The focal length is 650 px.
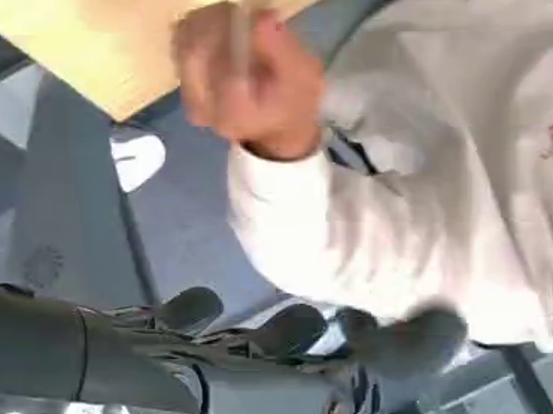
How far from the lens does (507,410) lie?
10.509ft

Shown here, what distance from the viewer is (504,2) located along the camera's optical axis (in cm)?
68.2

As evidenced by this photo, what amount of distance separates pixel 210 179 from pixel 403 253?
184.6 centimetres

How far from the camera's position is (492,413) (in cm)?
323.3

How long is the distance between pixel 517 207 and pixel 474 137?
0.086 meters

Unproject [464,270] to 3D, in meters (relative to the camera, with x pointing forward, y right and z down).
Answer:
(0.618, 0.180, 0.060)

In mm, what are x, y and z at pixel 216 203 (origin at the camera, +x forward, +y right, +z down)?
(2583, -235, -17)

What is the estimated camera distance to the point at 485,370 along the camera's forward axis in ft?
10.939

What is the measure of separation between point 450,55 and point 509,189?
0.171m

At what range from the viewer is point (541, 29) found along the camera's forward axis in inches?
25.79

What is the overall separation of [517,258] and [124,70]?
1.348ft

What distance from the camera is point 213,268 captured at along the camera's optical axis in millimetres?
3139

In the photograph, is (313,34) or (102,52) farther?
(313,34)

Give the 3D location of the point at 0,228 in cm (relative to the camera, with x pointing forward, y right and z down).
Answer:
(210.6, -89.1, 6.8)

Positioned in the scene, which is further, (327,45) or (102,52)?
(327,45)

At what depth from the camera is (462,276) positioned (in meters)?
0.619

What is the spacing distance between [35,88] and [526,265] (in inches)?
50.95

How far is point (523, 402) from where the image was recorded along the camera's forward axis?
3.183 metres

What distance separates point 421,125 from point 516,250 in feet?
0.544

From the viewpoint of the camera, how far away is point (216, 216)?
2.682 meters
